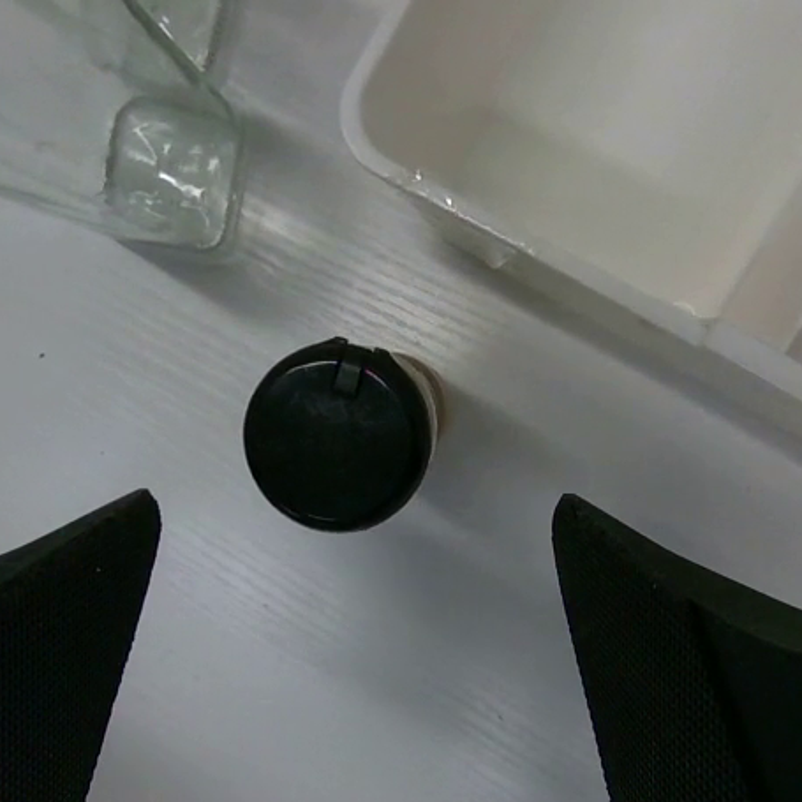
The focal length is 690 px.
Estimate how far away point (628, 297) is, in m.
0.15
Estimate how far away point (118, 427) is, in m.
0.26
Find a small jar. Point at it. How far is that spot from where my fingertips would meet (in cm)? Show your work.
Where the fingertips would meet: pixel (353, 507), depth: about 14.9 cm
Small jar: pixel (342, 422), depth: about 14.4 cm
Forward = object depth - fingertip depth = 14.4 - 14.9 = -0.5 cm
Right of the fingertips: about -0.2 cm
Down from the fingertips: about -1.8 cm
Distance = sqrt(forward^2 + right^2 + down^2) = sqrt((-0.5)^2 + (-0.2)^2 + (-1.8)^2) = 1.9 cm
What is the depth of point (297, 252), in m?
0.25
